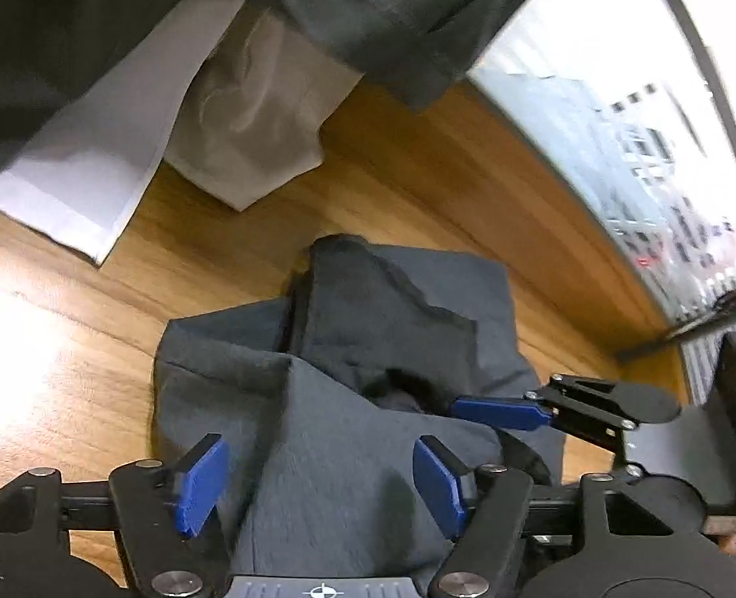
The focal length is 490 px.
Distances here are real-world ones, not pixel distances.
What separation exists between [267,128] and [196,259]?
12.1cm

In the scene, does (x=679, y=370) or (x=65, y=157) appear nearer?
(x=65, y=157)

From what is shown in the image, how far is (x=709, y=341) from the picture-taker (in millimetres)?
696

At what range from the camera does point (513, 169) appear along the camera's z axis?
467 millimetres

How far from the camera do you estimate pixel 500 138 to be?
17.10 inches

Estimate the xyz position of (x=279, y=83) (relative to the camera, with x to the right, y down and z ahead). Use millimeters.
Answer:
(-61, -156, 330)

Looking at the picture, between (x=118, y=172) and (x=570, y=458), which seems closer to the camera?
(x=118, y=172)

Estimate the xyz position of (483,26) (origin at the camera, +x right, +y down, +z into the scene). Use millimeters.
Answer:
(51, -116, 185)

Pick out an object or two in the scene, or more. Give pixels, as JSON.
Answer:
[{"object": "dark grey garment", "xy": [328, 367]}]

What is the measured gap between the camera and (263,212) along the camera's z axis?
0.342m

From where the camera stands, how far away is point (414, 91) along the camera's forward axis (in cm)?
20.5

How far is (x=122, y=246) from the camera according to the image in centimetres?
25.0

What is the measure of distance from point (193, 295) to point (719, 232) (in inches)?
25.89

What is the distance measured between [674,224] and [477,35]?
499 mm

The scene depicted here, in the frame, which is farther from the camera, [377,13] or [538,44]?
[538,44]

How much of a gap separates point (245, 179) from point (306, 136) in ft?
0.249

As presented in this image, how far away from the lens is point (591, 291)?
2.125 feet

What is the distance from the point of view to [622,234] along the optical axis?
0.569m
